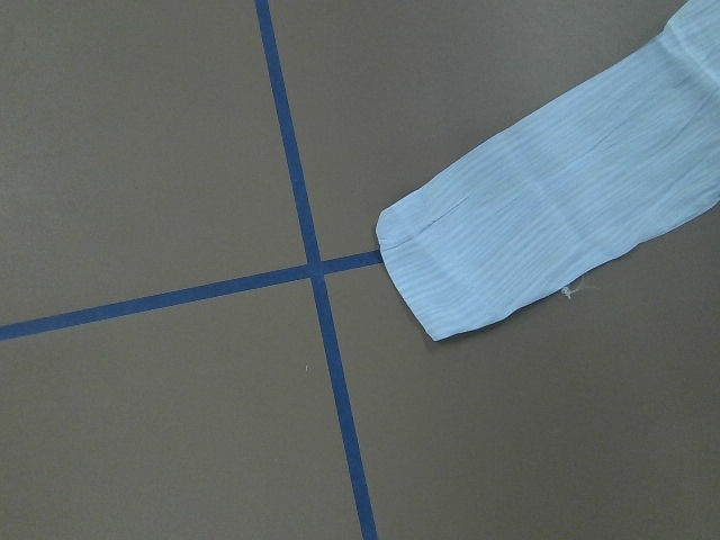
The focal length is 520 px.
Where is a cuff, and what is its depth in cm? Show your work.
Location: (528, 241)
Edges: (535, 111), (630, 249)
Size in the image = √((630 - 535)² + (249 - 111)²) = 168 px
True size ≈ 12.7 cm
Depth = focal length × true size / size in the image = 520 × 12.7 / 168 = 39.3 cm
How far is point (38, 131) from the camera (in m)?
0.39
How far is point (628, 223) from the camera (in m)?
0.40
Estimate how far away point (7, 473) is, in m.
0.35
